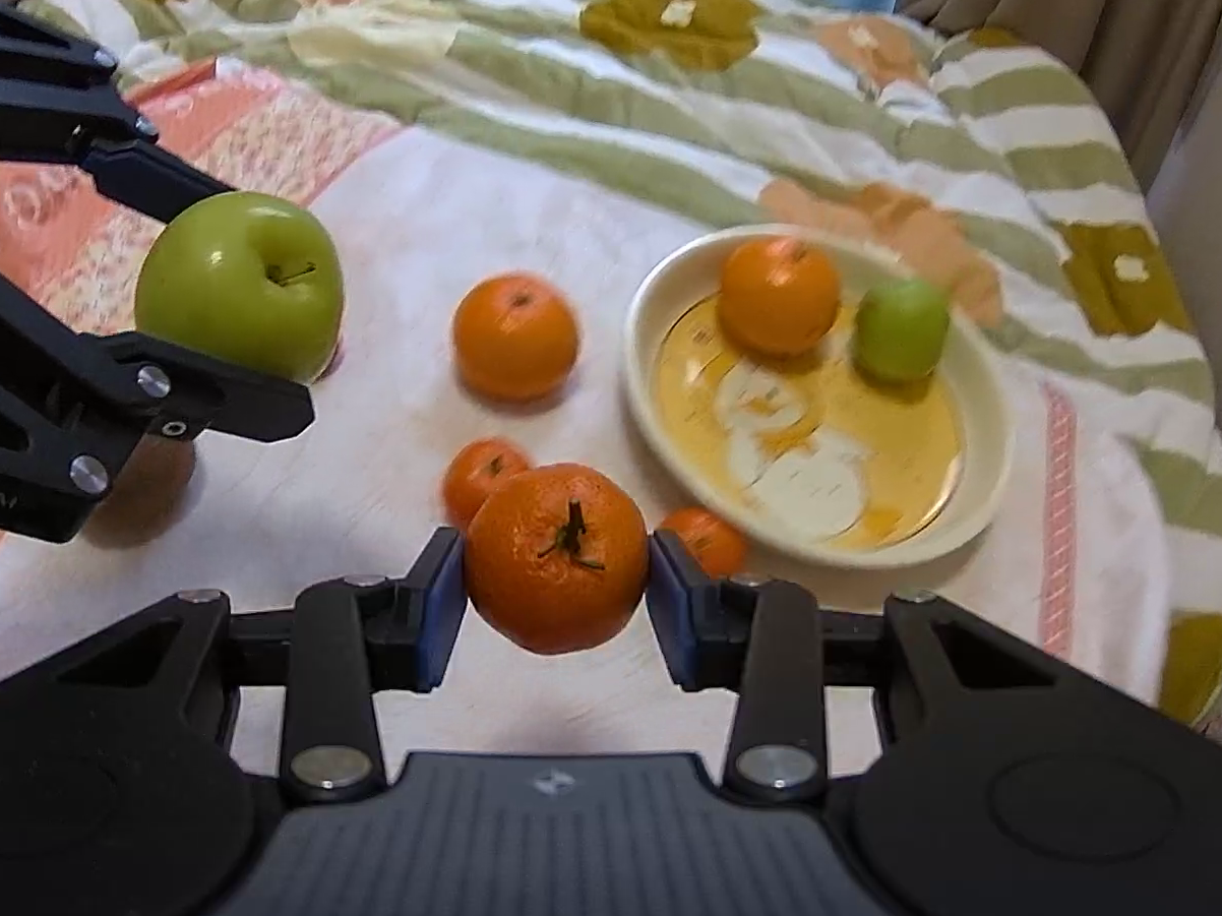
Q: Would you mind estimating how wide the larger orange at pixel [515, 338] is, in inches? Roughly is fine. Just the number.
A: 2
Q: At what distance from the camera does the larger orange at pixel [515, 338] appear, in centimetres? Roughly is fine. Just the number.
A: 32
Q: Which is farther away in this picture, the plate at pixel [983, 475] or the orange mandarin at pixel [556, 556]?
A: plate
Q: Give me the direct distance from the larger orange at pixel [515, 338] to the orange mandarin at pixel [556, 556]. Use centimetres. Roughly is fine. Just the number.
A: 20
